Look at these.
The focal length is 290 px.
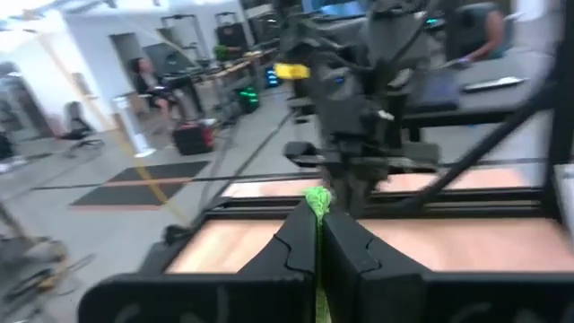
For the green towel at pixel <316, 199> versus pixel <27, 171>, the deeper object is pixel <27, 171>.
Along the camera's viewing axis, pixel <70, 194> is 3.79 m out.
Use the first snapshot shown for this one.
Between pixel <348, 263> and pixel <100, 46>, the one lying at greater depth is pixel <100, 46>.
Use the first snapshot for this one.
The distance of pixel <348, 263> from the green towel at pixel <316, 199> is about 0.04 m.
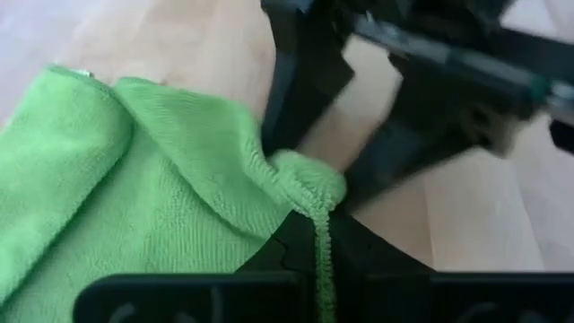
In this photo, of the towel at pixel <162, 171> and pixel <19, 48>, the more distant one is pixel <19, 48>.
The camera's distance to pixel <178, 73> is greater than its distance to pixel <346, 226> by 0.09 m.
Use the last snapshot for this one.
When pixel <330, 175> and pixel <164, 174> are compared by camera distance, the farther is pixel <164, 174>.
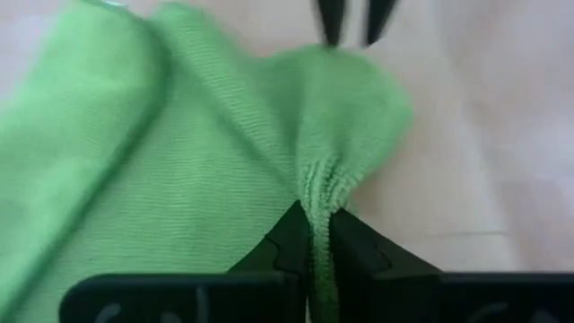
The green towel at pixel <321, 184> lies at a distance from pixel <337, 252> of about 0.02 m.
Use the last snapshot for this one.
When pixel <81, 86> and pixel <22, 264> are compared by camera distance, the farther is pixel <81, 86>.
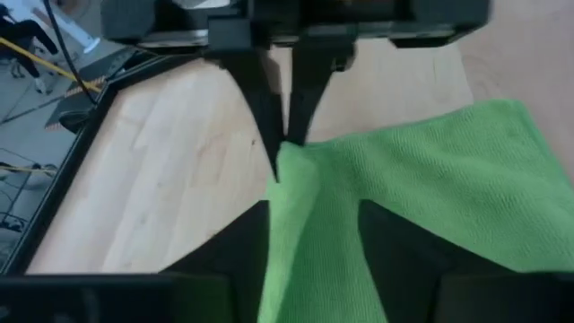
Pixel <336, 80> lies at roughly 0.29 m from the camera.
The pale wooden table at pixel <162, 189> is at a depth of 0.34 m.
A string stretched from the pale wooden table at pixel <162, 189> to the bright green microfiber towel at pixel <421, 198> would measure 0.28 m.
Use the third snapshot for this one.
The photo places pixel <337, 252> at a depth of 0.08 m.
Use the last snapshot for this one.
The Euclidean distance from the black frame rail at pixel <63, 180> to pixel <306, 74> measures 0.47 m.
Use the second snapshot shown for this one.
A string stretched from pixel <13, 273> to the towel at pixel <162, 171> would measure 0.07 m.
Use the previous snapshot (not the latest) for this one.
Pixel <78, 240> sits 0.12 m from the camera.
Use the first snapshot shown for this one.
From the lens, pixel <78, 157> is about 5.18 m away.
